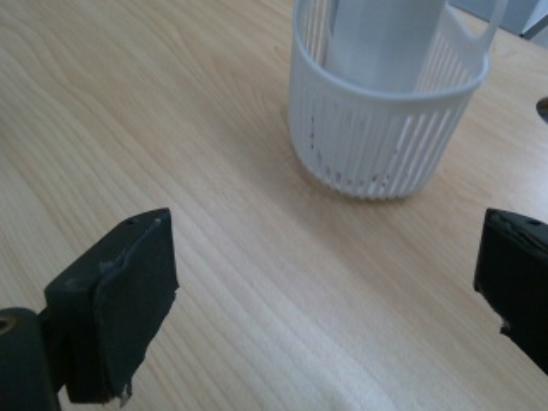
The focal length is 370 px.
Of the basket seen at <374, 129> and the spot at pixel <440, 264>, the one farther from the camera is the spot at pixel <440, 264>.
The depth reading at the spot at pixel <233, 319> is 20.0 centimetres.
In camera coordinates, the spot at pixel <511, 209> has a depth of 24.2 centimetres.
